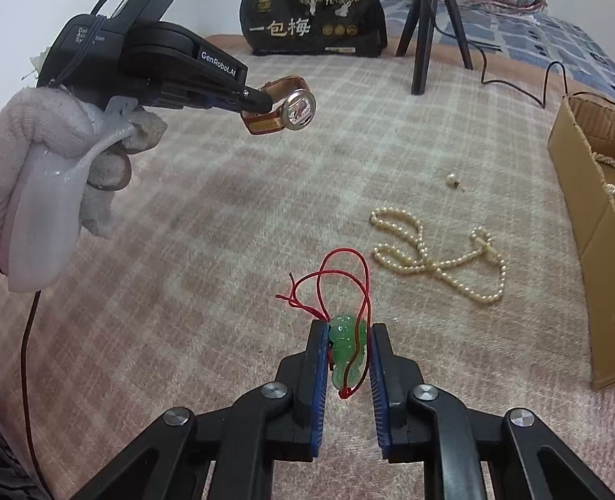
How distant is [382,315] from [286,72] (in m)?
0.375

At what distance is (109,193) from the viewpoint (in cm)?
15.7

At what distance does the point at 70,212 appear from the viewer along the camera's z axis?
132mm

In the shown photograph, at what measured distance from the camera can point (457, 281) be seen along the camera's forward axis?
18.2 centimetres

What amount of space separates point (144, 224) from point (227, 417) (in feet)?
0.785

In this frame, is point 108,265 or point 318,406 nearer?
point 318,406

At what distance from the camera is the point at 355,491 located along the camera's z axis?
12.4 centimetres

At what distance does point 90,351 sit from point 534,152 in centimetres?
42.7

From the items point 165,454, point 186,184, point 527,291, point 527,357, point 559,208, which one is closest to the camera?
point 165,454

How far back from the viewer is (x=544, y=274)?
0.558ft

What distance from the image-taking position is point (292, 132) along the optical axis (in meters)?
0.302

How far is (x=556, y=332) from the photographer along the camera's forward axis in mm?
147

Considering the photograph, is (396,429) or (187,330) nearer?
(396,429)

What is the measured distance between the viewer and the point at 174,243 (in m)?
0.238

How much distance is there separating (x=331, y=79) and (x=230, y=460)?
1.358ft

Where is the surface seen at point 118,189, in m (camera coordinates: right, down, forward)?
(-0.111, -0.034, 0.160)

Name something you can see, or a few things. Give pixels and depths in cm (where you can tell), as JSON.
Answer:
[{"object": "pearl necklace", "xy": [432, 262]}, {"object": "cardboard box", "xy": [600, 218], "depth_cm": 13.7}, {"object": "single pearl", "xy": [453, 182], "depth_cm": 23.0}, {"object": "green pendant", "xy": [347, 345], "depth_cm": 11.1}]

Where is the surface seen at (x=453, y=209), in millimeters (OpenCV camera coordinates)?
(106, -30, 215)
